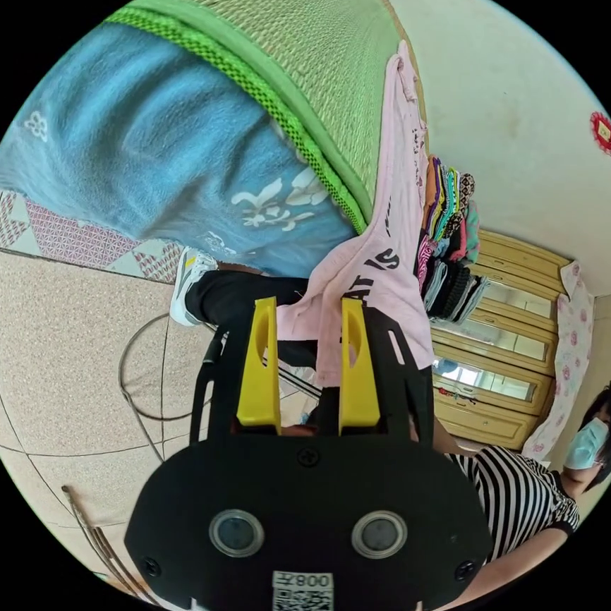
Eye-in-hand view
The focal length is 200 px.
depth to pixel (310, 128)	7.2 cm
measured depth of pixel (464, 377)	120.2 cm
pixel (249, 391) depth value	7.0 cm
